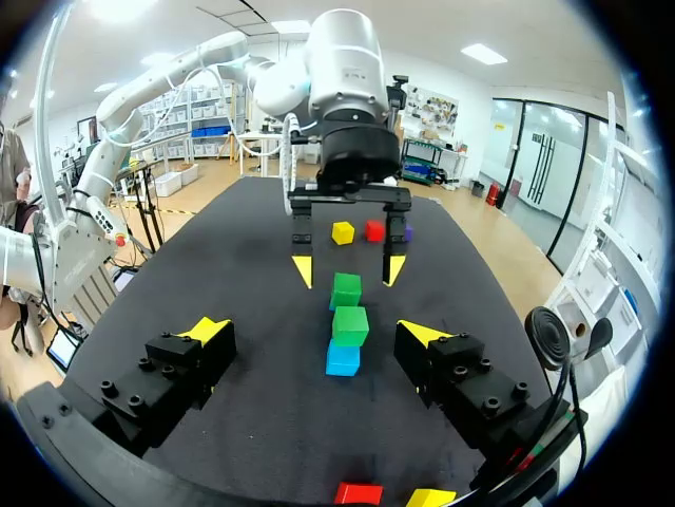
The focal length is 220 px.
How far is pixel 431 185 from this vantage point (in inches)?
148.13

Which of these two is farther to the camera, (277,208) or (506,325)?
(277,208)

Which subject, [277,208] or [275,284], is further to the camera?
[277,208]

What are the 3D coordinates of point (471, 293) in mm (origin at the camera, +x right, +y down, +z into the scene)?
(265, 84, 327)

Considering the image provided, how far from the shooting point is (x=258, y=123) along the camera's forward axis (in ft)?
12.387

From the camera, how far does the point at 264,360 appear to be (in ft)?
0.698

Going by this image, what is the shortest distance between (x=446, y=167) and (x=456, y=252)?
4.464 metres

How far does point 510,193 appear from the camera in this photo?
122.68 inches

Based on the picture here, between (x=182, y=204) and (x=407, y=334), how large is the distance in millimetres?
2758

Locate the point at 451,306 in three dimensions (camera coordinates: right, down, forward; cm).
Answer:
(20.2, 9.6, 29.9)

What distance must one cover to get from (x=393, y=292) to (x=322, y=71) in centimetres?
31.6

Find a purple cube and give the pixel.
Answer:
(409, 231)

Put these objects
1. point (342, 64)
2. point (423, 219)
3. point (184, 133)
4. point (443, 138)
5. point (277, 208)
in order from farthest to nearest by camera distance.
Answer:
point (443, 138) > point (184, 133) > point (423, 219) > point (277, 208) > point (342, 64)

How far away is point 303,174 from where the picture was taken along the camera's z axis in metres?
3.334

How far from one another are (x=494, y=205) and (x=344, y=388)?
4.854 metres

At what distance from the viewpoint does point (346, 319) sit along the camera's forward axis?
20.3 cm

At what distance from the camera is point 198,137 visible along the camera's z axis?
3.715m

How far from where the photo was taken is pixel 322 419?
0.163 metres
